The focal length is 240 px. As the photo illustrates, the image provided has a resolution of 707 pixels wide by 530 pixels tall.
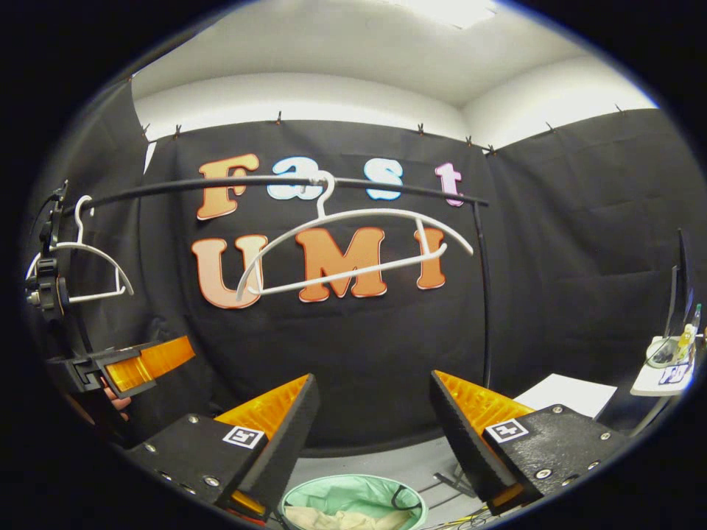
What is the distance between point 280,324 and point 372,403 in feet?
2.079

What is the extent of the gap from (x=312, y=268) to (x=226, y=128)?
959 millimetres

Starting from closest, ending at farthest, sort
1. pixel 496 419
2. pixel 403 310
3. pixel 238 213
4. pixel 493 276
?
pixel 496 419, pixel 238 213, pixel 403 310, pixel 493 276

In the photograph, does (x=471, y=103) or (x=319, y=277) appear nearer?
(x=319, y=277)

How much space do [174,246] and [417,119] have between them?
8.351 ft

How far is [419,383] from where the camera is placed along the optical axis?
1028 mm

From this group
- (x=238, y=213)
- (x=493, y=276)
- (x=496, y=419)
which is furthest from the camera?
(x=493, y=276)

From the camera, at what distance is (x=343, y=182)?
39.5 centimetres

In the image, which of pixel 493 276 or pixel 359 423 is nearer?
pixel 359 423

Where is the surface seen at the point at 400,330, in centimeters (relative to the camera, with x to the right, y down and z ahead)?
(21.3, 34.1, 102.9)

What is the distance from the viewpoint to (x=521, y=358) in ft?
3.631

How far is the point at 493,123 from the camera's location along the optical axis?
172.6 centimetres

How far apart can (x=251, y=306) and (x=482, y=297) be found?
1.177 meters

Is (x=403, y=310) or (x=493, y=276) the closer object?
(x=403, y=310)

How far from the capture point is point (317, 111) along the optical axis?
1719 millimetres

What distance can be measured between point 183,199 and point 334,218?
876 millimetres

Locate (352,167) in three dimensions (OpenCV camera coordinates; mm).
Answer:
(-10, -522, 1023)

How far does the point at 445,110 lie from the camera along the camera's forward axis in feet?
6.990

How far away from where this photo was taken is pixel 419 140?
3.859 feet

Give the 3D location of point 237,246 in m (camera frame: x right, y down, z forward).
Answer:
(-0.465, -0.087, 0.859)

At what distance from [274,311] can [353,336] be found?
35.6 cm

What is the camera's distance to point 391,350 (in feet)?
3.324

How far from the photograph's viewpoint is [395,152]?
1.105 meters
